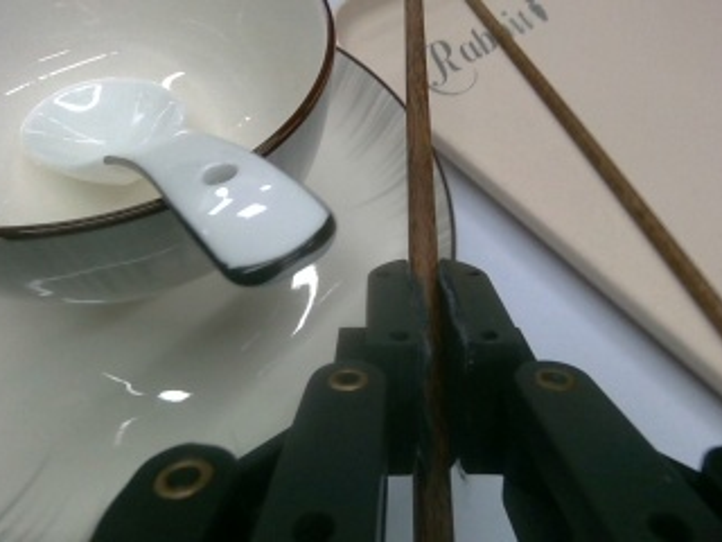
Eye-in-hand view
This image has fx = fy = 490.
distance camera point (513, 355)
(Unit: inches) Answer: 2.9 inches
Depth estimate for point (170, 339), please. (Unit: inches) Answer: 5.7 inches
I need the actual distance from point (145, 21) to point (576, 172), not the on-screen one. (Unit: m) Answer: 0.168 metres
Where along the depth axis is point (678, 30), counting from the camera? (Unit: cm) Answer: 26.7 centimetres
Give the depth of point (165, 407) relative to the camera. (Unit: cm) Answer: 13.5 centimetres
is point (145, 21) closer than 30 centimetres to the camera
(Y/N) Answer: Y
